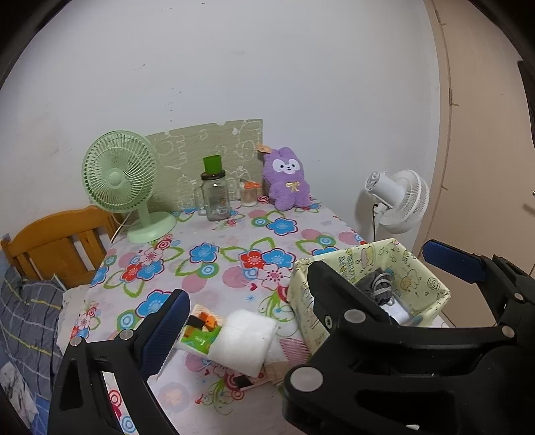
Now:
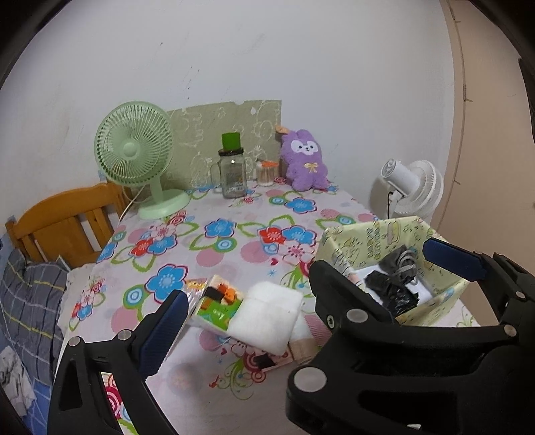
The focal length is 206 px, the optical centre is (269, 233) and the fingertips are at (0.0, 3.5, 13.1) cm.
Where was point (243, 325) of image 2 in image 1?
[222, 350]
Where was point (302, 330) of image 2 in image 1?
[277, 353]
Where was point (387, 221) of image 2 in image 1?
[360, 247]
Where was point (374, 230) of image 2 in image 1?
[347, 257]
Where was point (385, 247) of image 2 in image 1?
[359, 271]
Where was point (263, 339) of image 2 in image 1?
[241, 362]
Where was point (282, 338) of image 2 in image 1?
[257, 362]
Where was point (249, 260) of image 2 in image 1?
[230, 285]
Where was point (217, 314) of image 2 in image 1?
[199, 340]
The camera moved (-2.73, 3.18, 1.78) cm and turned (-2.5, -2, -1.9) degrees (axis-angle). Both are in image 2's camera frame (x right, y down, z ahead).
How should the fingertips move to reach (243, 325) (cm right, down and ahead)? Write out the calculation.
Match in image 1: (222, 350)
Lens distortion: too large to triangulate
Depth ≈ 21.1 cm
Right of the camera ≈ -2.9 cm
Down from the camera ≈ 10.2 cm
From the fingertips = (right, down, depth) − fingertips = (-2.9, 10.2, 21.1) − (0.0, 3.5, 13.1) = (-2.9, 6.7, 8.0) cm
Between the fingers? no
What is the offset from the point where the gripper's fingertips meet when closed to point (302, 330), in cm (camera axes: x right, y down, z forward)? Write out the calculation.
Match in image 1: (277, 353)
Lens distortion: too large to triangulate
Depth ≈ 23.2 cm
Right of the camera ≈ 4.1 cm
Down from the camera ≈ 11.8 cm
From the fingertips = (right, down, depth) − fingertips = (4.1, 11.8, 23.2) − (0.0, 3.5, 13.1) = (4.1, 8.3, 10.1) cm
Between the fingers? no
